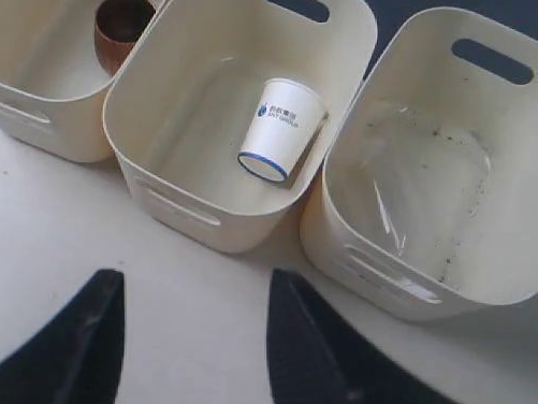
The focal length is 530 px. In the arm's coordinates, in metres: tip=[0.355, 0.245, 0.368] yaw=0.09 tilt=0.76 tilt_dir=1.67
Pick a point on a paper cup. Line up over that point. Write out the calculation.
Paper cup: pixel (290, 113)
Going straight down, the gripper lands at: (196, 369)
Gap right in the picture ~ 0.088 m
Gap up in the picture ~ 0.227 m
Picture right, in the arm's axes = (cos(yaw), sin(yaw)) = (cos(0.09), sin(0.09)) = (0.996, 0.090)
Picture up, in the arm's axes = (-sin(yaw), cos(yaw)) = (-0.090, 0.996)
Move = gap right * picture right + gap up * picture up = 0.088 * (0.996, 0.090) + 0.227 * (-0.090, 0.996) = (0.067, 0.234) m
New position = tip + move = (0.355, 0.245) + (0.067, 0.234) = (0.422, 0.479) m
Distance to move = sqrt(0.067**2 + 0.234**2) = 0.243 m
Lined up already (within 0.02 m)? 0.243 >= 0.02, so no
